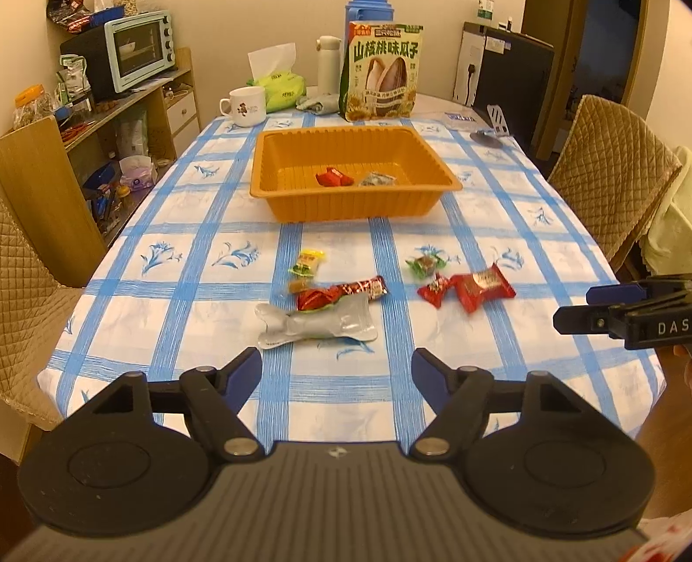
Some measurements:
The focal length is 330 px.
At what distance from the camera does pixel (500, 18) appear?
A: 90.2cm
B: 142.4cm
C: 224.7cm
D: 57.2cm
A
Any idea how far pixel (96, 155) is from pixel (335, 308)?
A: 144.0cm
B: 216.1cm
A
Estimate depth: pixel (568, 43).
A: 285.7cm
B: 493.5cm
C: 165.4cm
C
Camera-to-pixel (275, 35) range?
A: 526.1cm
B: 109.4cm
C: 239.9cm
B
Give the depth of pixel (96, 155) relative to the camera.
A: 55.7cm
B: 104.9cm
B
